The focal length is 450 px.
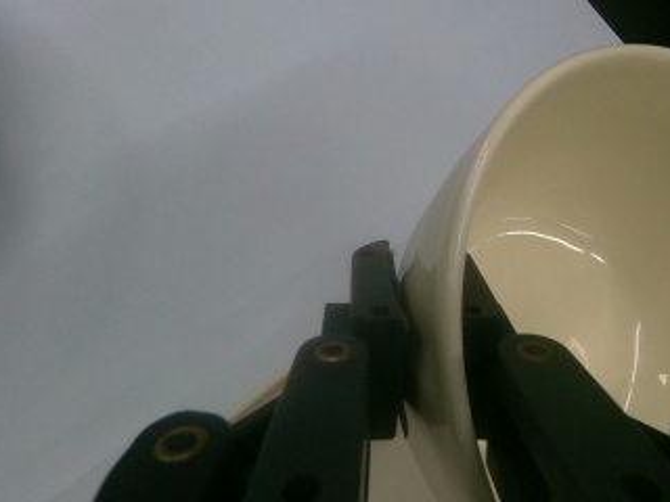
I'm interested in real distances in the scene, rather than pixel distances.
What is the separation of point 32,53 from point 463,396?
0.650 feet

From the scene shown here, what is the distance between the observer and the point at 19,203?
15.7 cm

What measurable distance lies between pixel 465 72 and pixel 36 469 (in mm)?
262

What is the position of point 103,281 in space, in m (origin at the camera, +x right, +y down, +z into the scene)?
(-0.078, 0.010, 0.157)

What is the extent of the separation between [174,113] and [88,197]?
4.8cm

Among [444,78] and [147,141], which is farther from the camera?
[444,78]

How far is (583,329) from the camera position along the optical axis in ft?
0.434

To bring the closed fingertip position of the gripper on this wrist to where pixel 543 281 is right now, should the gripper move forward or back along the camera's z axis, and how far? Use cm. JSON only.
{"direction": "forward", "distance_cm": 2.3}

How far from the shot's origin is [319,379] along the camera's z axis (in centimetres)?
6.1

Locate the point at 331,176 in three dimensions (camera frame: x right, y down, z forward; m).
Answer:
(-0.001, -0.033, 0.201)

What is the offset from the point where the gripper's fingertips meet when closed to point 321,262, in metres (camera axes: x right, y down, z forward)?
(-0.023, -0.002, 0.073)

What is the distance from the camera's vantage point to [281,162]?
19.6 centimetres

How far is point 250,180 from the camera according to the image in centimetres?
18.8

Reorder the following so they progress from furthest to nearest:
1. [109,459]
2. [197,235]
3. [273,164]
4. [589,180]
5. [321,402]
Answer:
[273,164], [197,235], [109,459], [589,180], [321,402]

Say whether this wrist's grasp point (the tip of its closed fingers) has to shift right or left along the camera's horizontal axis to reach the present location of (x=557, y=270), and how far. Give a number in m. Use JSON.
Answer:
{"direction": "right", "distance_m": 0.051}

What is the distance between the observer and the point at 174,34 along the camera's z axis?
201mm

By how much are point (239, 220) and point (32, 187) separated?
7.0 cm

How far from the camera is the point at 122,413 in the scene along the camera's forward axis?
14.5cm

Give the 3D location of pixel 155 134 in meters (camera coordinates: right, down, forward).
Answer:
(-0.070, -0.046, 0.181)

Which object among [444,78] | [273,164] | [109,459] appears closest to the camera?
[109,459]

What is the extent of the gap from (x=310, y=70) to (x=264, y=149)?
53 mm

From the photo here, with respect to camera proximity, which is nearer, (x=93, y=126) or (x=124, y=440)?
(x=124, y=440)

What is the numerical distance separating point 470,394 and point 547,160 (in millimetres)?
74

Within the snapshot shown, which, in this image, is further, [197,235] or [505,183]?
[197,235]

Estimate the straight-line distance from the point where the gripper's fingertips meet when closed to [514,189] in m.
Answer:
0.042

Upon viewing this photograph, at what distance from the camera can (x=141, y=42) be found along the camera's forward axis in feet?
0.635

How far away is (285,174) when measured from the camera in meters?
0.194
